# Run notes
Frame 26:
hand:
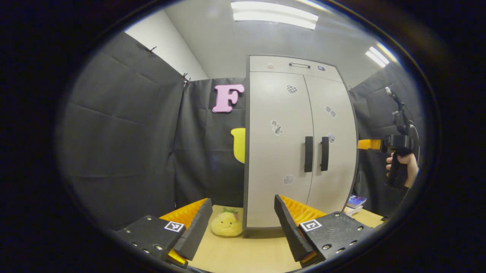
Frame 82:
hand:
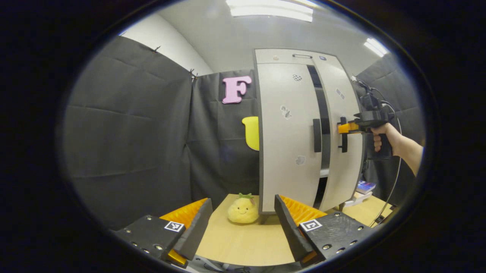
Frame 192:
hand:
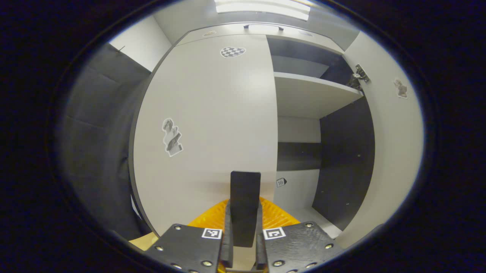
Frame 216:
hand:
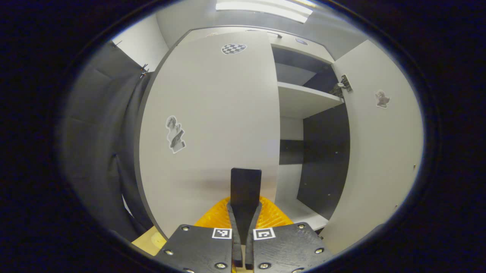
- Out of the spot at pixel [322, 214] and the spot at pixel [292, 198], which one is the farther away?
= spot at pixel [292, 198]
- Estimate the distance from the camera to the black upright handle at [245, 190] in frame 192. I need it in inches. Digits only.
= 4.4
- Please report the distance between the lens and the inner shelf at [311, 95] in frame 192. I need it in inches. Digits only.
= 9.3
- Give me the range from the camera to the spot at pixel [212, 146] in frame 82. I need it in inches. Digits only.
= 43.0
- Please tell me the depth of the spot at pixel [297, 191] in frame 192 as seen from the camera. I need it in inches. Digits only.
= 16.1
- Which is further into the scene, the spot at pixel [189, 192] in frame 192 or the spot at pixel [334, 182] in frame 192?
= spot at pixel [334, 182] in frame 192
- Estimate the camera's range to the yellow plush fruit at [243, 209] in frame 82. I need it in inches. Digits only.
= 23.8
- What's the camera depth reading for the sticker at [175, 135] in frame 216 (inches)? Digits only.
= 7.3
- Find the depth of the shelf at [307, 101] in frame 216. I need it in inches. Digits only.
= 11.2
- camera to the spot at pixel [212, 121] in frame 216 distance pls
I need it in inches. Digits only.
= 7.6
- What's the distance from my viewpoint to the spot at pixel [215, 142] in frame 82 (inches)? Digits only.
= 42.9
